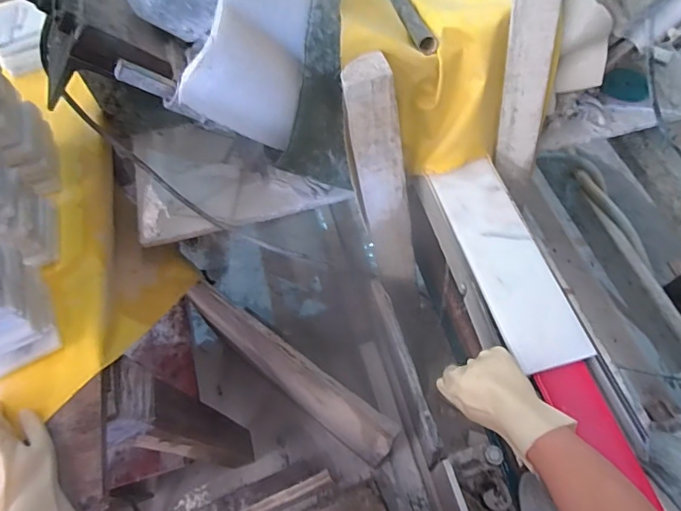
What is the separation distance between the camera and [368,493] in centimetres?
119.1

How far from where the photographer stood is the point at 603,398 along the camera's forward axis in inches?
22.01

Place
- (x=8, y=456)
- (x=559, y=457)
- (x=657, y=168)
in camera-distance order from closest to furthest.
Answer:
(x=559, y=457) → (x=8, y=456) → (x=657, y=168)

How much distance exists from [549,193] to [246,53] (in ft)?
4.603

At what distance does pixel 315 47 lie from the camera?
579mm

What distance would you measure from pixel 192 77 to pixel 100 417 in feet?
1.353

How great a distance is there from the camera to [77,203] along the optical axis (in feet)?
2.307

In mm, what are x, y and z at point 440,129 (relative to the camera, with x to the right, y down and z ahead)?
(154, -193, 697)

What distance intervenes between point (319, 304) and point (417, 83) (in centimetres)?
93.7

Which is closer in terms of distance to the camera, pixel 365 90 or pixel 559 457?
pixel 559 457

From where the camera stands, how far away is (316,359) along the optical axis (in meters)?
1.395

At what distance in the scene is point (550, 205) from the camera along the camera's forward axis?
64.31 inches

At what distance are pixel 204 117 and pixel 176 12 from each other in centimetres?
11.4

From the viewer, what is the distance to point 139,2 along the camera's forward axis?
1.659 ft

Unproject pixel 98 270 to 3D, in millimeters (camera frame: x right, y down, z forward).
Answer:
(-346, 21, 648)

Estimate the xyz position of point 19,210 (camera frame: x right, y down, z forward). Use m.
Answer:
(-0.421, -0.060, 0.594)

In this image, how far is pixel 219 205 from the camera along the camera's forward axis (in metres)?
0.793

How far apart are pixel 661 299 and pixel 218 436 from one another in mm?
1222

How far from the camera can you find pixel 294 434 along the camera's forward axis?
129.9 centimetres

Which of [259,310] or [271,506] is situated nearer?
[271,506]

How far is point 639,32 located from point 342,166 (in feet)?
1.570

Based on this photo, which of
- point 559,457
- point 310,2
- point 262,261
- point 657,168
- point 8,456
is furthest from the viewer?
point 262,261

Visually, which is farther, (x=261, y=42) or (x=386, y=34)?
(x=386, y=34)
